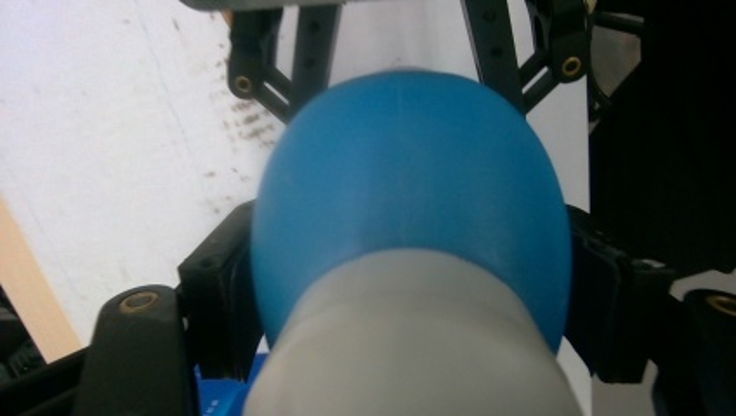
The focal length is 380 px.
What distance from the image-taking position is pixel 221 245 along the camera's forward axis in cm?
8.1

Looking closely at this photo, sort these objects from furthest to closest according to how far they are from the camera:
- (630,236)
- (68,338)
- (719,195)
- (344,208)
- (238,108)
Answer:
(68,338)
(630,236)
(719,195)
(238,108)
(344,208)

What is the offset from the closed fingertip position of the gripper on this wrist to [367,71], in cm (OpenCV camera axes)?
(-1.0, -10.3, 15.3)

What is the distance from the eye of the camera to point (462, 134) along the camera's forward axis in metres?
0.069

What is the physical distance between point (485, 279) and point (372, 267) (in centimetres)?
1.8

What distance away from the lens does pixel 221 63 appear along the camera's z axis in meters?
0.278

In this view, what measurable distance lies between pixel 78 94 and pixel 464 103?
1.145 ft

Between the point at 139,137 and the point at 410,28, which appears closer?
the point at 410,28

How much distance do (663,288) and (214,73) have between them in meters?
0.295

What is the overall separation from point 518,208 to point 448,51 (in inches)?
8.51

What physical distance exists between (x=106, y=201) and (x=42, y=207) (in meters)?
0.069

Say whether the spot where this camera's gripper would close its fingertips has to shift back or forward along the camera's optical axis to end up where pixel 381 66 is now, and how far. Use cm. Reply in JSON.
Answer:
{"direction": "forward", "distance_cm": 15.1}

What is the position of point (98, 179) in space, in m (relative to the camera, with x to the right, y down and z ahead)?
(-0.235, -0.025, 0.327)

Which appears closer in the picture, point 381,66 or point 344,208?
point 344,208

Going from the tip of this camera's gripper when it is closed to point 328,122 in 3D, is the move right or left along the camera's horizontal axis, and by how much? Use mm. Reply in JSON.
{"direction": "left", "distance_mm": 18}

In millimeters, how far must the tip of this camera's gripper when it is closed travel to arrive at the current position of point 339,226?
47

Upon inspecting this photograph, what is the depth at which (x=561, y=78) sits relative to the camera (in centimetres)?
10.9

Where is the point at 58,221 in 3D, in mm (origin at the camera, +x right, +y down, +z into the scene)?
(-288, 13, 348)

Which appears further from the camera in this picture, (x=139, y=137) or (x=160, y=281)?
(x=160, y=281)

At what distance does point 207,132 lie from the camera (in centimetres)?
29.8

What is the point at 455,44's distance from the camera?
252 mm

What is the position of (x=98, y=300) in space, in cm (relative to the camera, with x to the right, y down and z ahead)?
(-27.0, 9.4, 37.5)

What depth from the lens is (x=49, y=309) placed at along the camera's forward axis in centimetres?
41.0

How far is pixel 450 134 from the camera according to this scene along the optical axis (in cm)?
6.9

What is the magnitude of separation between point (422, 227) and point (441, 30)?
0.739ft

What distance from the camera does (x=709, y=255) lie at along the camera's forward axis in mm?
376

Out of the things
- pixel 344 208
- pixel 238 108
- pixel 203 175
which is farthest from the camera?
pixel 203 175
